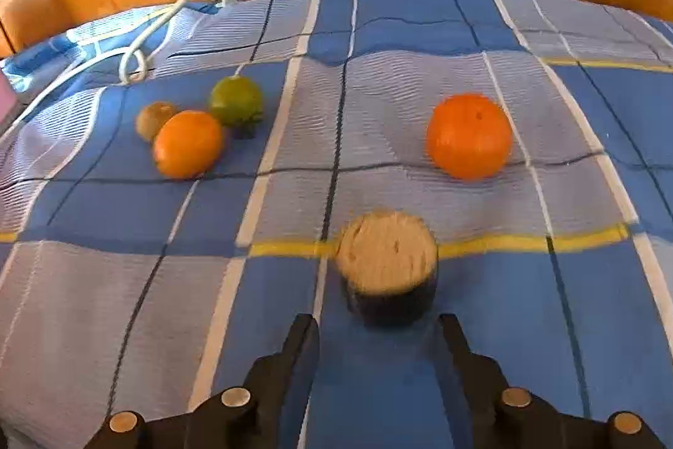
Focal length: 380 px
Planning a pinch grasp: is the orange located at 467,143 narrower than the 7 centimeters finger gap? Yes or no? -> Yes.
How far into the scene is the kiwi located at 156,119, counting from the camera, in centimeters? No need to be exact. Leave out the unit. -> 20
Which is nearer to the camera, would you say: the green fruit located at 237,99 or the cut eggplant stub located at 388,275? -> cut eggplant stub
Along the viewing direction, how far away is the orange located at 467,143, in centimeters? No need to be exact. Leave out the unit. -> 15
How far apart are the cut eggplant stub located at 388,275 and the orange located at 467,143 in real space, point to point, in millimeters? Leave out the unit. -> 71
